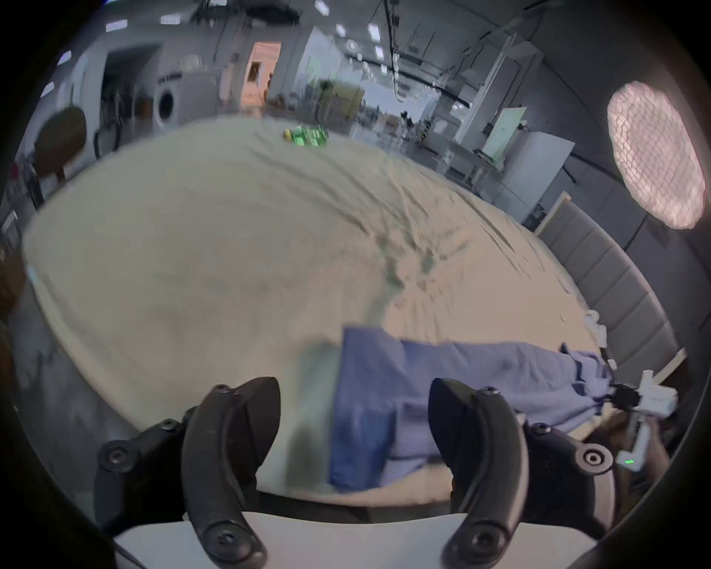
Which lies at a shorter distance from the camera: the spot at (497, 237) or the spot at (497, 197)? Answer in a sentence. The nearer one is the spot at (497, 237).
Which lies at a shorter distance from the camera: the spot at (452, 279) or the spot at (446, 318)? Answer in a sentence. The nearer one is the spot at (446, 318).
Which lies at a shorter distance from the camera: the spot at (328, 392) or the spot at (527, 366)? Answer in a sentence. The nearer one is the spot at (328, 392).
What's the straight distance from the spot at (452, 279) over to the spot at (328, 392)? [centimeters] Tell me briefly. Best guess: 24 centimeters.
Any idea how far the spot at (497, 197) is from the spot at (497, 237)? [centimeters] Answer in a sentence. They're about 345 centimeters apart.
